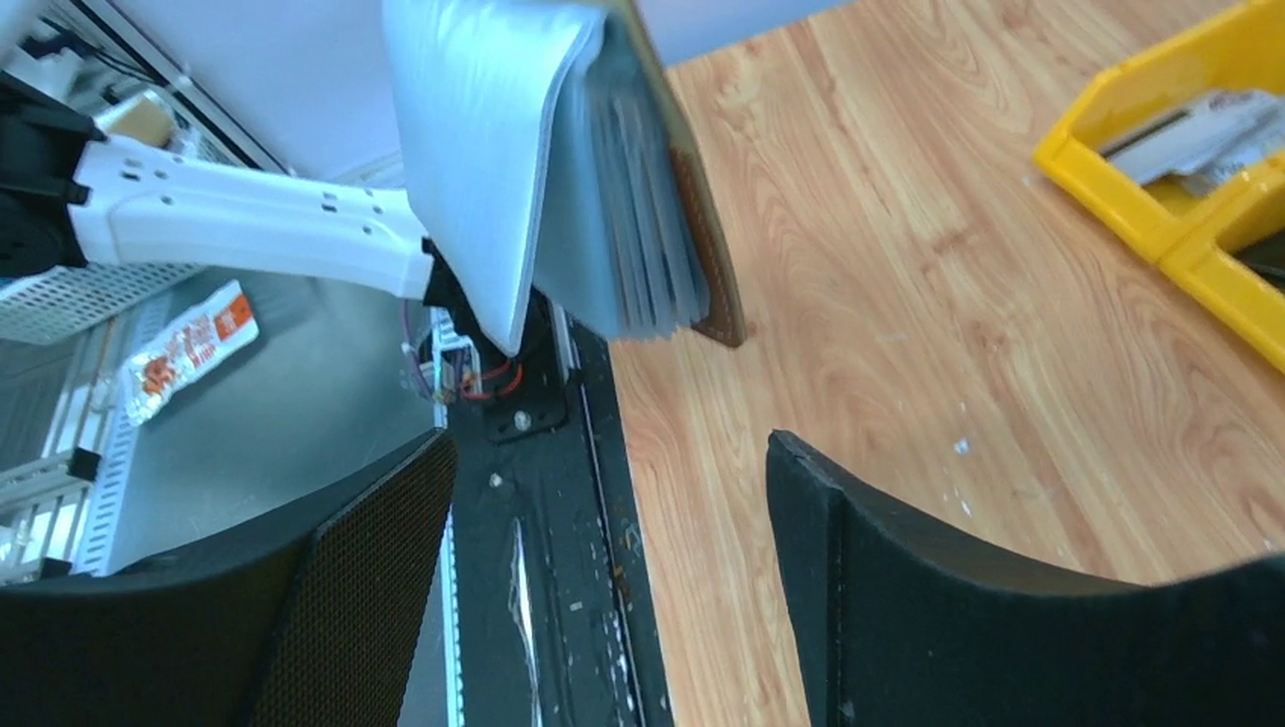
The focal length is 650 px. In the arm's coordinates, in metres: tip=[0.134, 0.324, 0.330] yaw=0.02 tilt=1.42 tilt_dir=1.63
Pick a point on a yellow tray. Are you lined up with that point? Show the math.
Yellow tray: at (1184, 230)
Going straight down, the gripper lands at: (750, 645)
Offset right in the image ≈ 0.297 m
Offset up in the image ≈ 0.220 m
Image right, in the arm's axes = (cos(yaw), sin(yaw)) = (cos(0.02), sin(0.02)) = (1.000, 0.020)
Image up, in the arm's axes = (-sin(yaw), cos(yaw)) = (-0.020, 1.000)
Move = offset right · image right + offset up · image up = 0.297 · (1.000, 0.020) + 0.220 · (-0.020, 1.000) = (0.293, 0.226) m
Goal = tip + move = (0.134, 0.324) + (0.293, 0.226) = (0.427, 0.550) m
Length of the move = √(0.293² + 0.226²) = 0.370 m
Lined up (within 0.02 m)? 0.370 ≥ 0.02, so no
